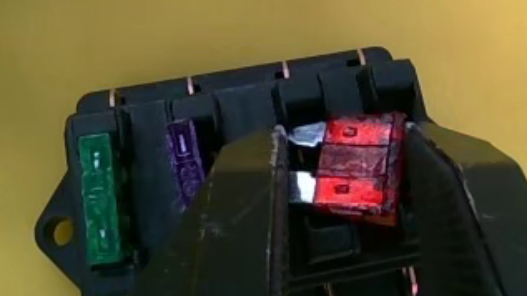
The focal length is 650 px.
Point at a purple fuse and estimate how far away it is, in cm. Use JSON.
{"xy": [183, 150], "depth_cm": 10.7}
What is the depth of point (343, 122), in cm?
10.8
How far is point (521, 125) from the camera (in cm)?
12.7
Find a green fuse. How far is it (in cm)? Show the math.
Pixel: (107, 246)
Edge pixels: (97, 135), (108, 263)
Size in the image = √((108 − 97)² + (263 − 135)²) = 128 px
Actual size ≈ 2.0 cm
Depth = focal length × actual size ÷ size in the image = 650 × 2.0 ÷ 128 = 10.2 cm
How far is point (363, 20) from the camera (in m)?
0.134
